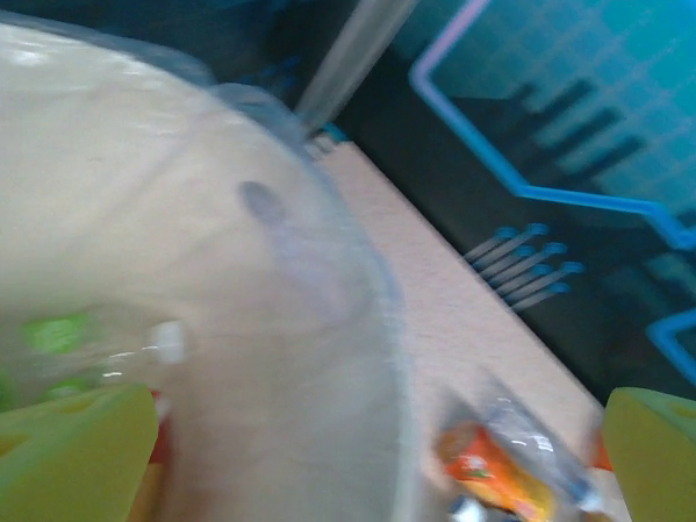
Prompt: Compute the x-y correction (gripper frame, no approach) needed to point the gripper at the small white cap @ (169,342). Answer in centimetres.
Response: Move the gripper 15.9 centimetres left and 15.0 centimetres down.

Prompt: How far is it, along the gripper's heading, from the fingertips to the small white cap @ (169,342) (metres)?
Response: Around 0.200 metres to go.

